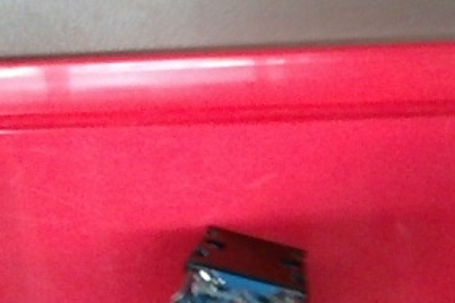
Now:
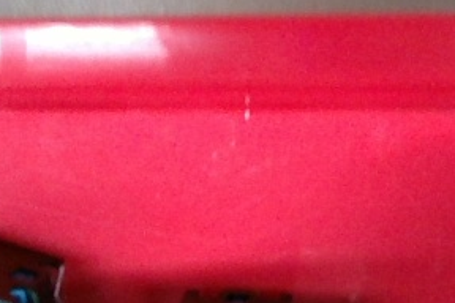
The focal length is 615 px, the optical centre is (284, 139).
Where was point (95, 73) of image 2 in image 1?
[388, 90]
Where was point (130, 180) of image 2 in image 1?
[367, 179]
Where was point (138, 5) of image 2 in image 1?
[380, 28]
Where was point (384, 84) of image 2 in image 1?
out of view
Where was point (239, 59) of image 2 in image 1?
out of view
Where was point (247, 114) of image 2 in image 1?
out of view
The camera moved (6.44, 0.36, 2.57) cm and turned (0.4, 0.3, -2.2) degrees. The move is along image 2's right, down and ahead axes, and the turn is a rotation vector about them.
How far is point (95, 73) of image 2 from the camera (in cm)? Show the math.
Same point in image 1: (388, 90)
Lens distortion: small
Corrected for the turn = (388, 90) rotated by (-0.4, -0.3, 2.2) degrees = (386, 98)
Disparity in x = 386 - 95 = 291 px
Pixels from centre = 386 - 284 = 102 px
Depth = (focal length * move right - pixels from centre * move ahead) / disparity = (615 * 6.44 - 102 * 2.57) / 291 = (3960.6 - 262.14) / 291 = 3698.46 / 291 = 12.7 cm
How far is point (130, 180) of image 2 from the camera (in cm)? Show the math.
Same point in image 1: (367, 179)
Lens distortion: small
Corrected for the turn = (367, 179) rotated by (-0.4, -0.3, 2.2) degrees = (362, 186)
Disparity in x = 362 - 130 = 232 px
Pixels from centre = 362 - 284 = 78 px
Depth = (focal length * move right - pixels from centre * move ahead) / disparity = (615 * 6.44 - 78 * 2.57) / 232 = (3960.6 - 200.46) / 232 = 3760.14 / 232 = 16.2 cm
